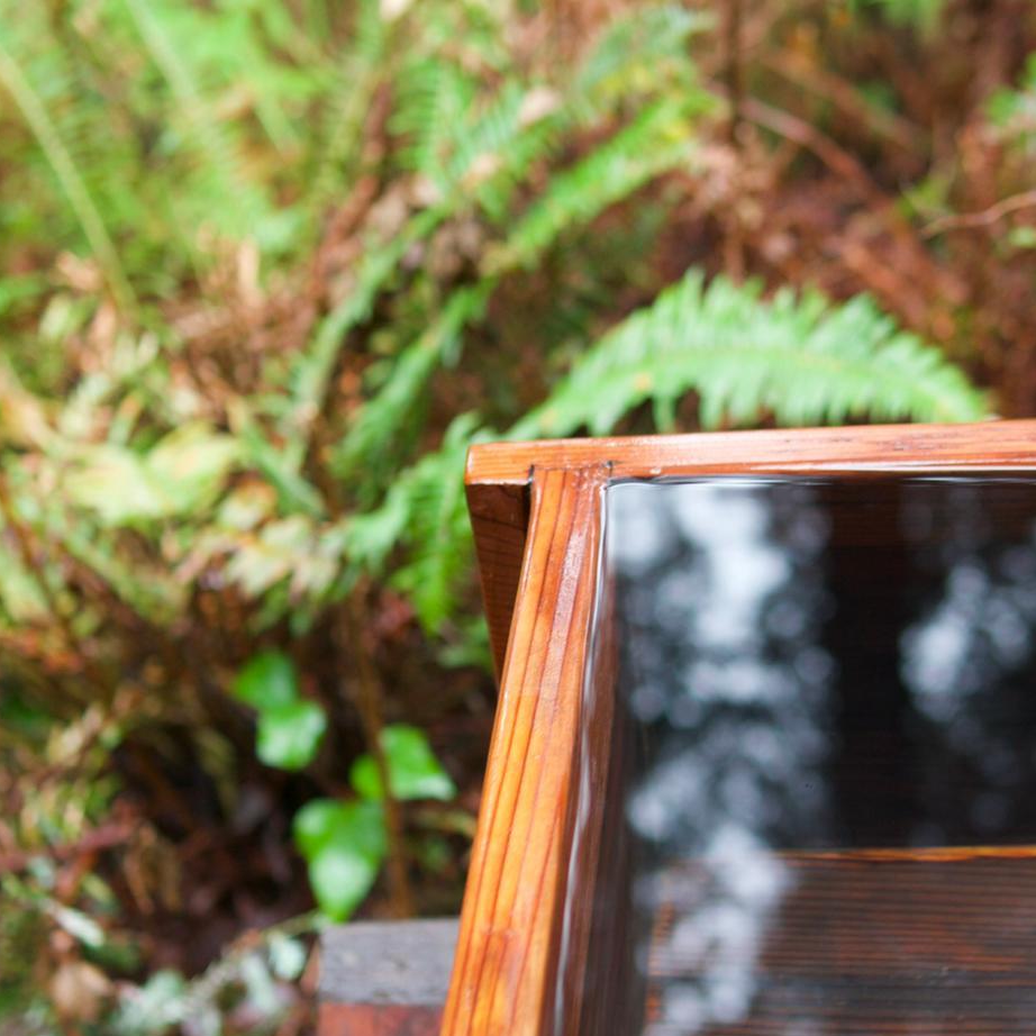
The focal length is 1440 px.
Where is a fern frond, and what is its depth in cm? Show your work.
Position in the image: (755, 365)
Edge pixels: (514, 427), (956, 369)
Apparent span = sqrt((956 - 514)^2 + (427 - 369)^2) = 446 px
Actual span ≈ 36.9 cm
Depth = focal length * actual span / apparent span = 1440 * 36.9 / 446 = 119.1 cm
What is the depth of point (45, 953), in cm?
128.6
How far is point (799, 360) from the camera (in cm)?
120.0
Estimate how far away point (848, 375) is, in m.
1.172
